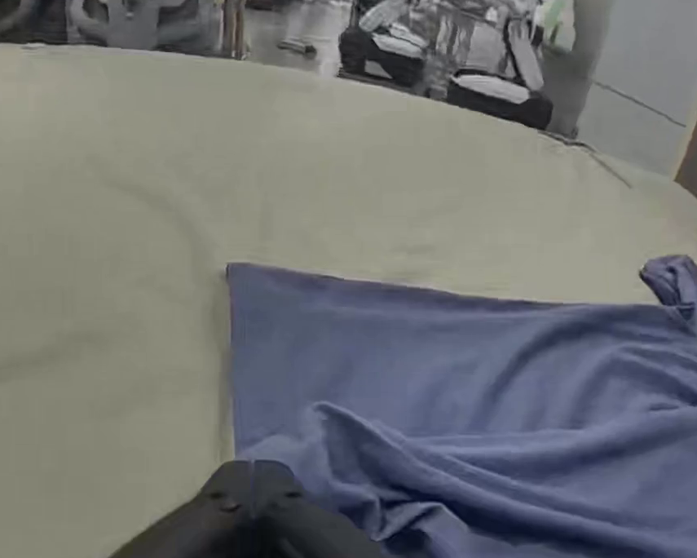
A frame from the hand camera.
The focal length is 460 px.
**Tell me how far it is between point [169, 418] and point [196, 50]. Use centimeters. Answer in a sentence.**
Point [196, 50] lies at a distance from point [169, 418] of about 137.8 cm.

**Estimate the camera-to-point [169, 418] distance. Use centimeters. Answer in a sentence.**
From the lens, point [169, 418] is about 20.9 cm away.

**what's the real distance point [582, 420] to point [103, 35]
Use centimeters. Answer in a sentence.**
Between point [582, 420] and point [103, 35], the distance is 143.3 cm.

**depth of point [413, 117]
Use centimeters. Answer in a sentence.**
The z-distance from the camera to point [413, 117] is 81.7 cm.

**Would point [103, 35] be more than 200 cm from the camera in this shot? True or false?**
false

